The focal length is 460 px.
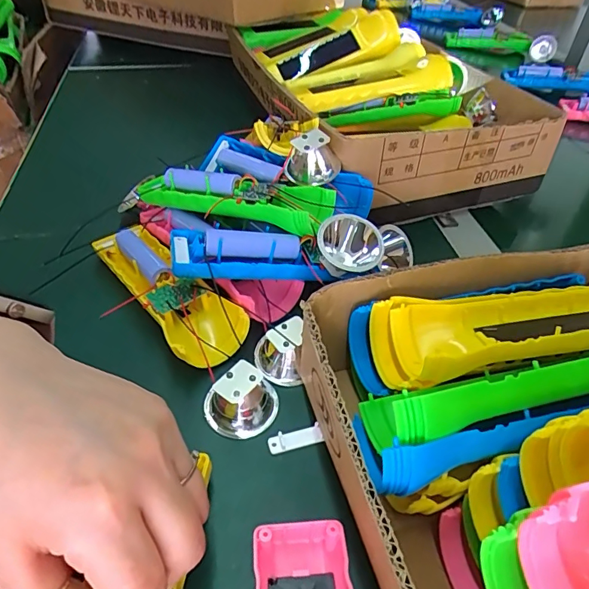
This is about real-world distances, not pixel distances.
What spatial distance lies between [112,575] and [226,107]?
1.817 feet

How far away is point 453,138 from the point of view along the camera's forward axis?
353 mm

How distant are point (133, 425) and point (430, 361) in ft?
0.422

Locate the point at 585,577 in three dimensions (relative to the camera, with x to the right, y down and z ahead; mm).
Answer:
(77, 75, 121)

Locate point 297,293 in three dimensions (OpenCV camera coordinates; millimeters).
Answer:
(2, -1, 330)

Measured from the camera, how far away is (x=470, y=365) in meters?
0.210

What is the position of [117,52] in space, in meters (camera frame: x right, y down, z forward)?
(-0.268, -0.367, 0.695)

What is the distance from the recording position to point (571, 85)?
0.649m

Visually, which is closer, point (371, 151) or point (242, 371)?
point (242, 371)

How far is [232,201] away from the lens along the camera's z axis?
329 mm

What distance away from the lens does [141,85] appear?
2.122ft

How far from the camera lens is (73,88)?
2.073 feet

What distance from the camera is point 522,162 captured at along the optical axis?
39.5 cm

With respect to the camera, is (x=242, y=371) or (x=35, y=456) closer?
(x=35, y=456)

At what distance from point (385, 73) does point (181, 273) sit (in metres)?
0.290

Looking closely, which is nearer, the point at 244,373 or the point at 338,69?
the point at 244,373

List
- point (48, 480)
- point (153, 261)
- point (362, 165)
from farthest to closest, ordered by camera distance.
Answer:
point (362, 165)
point (153, 261)
point (48, 480)

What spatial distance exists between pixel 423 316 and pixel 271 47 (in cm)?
41.2

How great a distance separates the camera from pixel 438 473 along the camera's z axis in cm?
18.7

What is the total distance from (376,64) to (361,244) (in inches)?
9.56

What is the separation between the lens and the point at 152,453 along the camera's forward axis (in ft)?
0.550

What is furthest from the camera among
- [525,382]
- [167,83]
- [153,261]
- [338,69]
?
[167,83]

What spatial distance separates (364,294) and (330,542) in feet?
0.413
